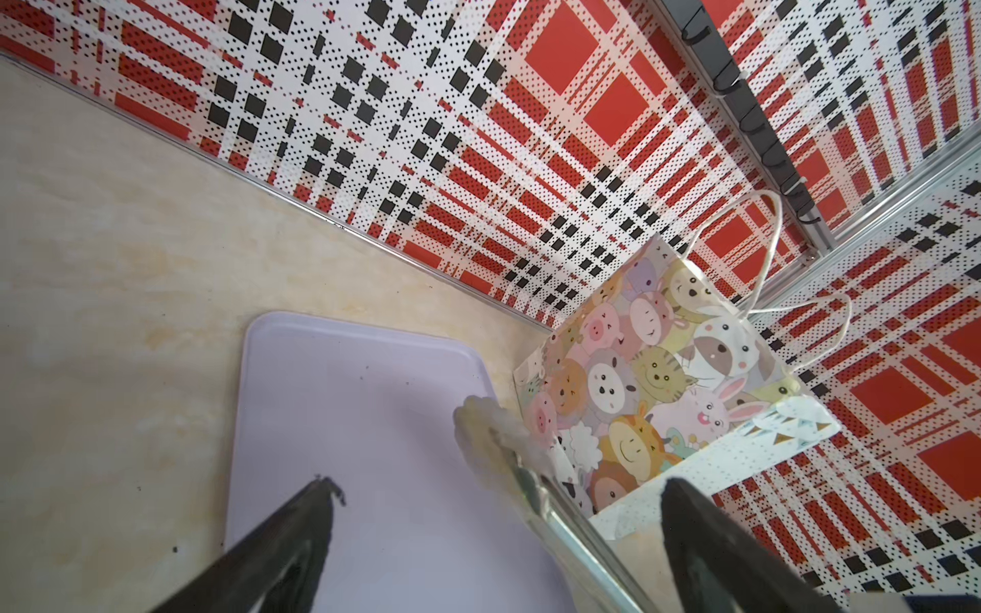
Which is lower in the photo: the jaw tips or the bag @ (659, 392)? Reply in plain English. In the photo, the jaw tips appear lower than the bag @ (659, 392).
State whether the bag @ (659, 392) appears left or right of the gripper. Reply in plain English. To grasp the bag @ (659, 392), the jaws have to slide right.
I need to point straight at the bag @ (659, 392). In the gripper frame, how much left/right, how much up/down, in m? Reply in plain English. Aligning the claw with the bag @ (659, 392) in the gripper frame takes 0.156 meters to the right and 0.130 meters down.
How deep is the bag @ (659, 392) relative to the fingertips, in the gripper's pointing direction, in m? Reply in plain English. In the gripper's forward direction, the gap from the tips to the bag @ (659, 392) measures 0.194 meters.
